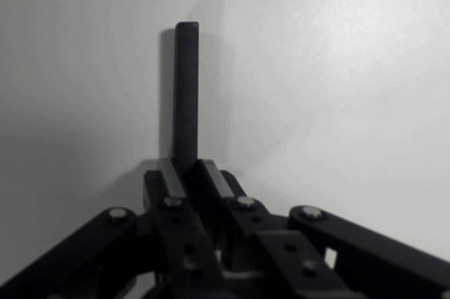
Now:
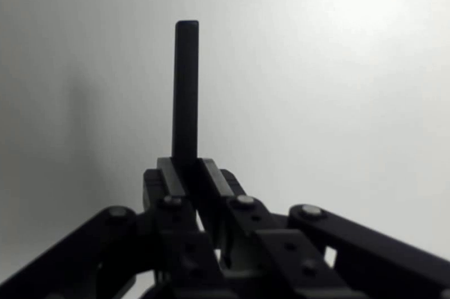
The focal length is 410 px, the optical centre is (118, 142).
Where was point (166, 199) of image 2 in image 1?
on the gripper
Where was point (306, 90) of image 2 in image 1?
[445, 167]
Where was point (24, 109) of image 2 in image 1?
out of view
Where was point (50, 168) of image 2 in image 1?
out of view
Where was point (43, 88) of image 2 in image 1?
[20, 185]
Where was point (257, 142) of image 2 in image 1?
hidden
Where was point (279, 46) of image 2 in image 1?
[399, 101]
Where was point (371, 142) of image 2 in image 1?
out of view
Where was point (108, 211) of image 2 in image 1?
on the gripper
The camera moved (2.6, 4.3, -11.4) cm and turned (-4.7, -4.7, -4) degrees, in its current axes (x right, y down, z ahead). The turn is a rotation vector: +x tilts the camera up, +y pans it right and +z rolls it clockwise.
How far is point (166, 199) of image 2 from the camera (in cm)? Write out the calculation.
In image 1: it moves with the camera, so can't triangulate
Depth by eye: about 13.1 cm
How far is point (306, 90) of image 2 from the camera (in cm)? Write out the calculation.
In image 1: (445, 167)
Lens distortion: small
With the camera's turn undone = (445, 167) rotated by (4.7, 4.7, 4) degrees = (501, 159)
Disparity in x = 501 - 306 = 195 px
Pixels from centre = 501 - 118 = 383 px
Depth = (focal length * move right - pixels from centre * move ahead) / disparity = (410 * 2.6 - 383 * (-11.4)) / 195 = (1066 - (-4366.2)) / 195 = 5432.2 / 195 = 27.9 cm
